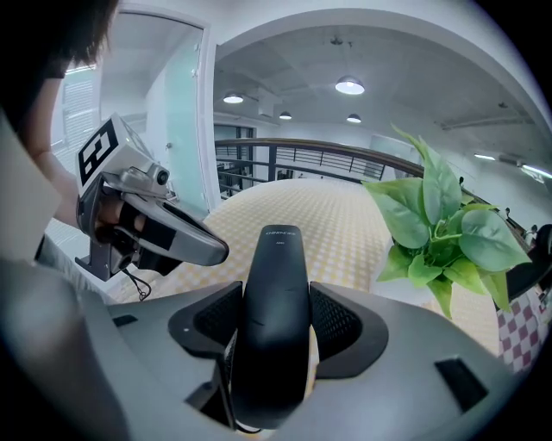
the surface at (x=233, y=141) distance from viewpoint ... 50 inches
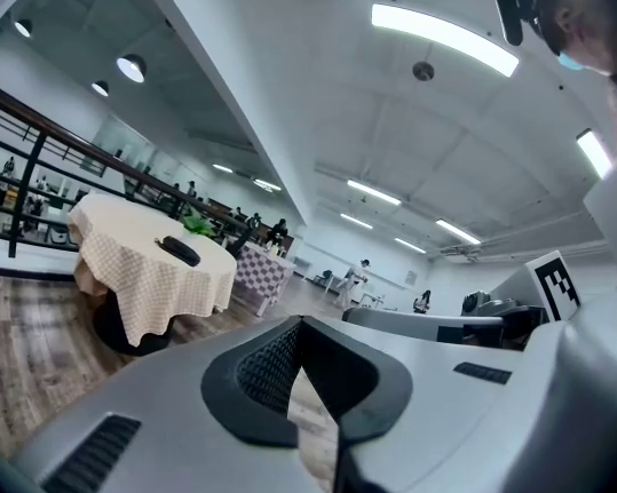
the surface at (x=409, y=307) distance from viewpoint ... 235 inches
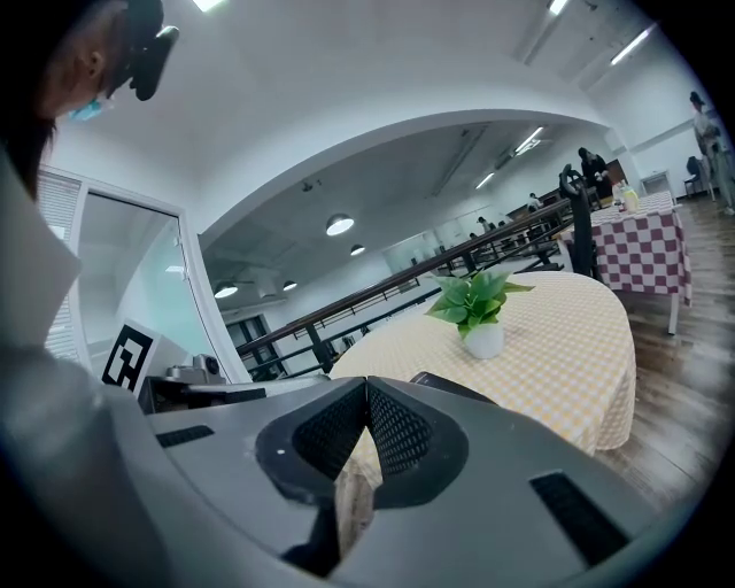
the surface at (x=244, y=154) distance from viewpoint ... 46 inches
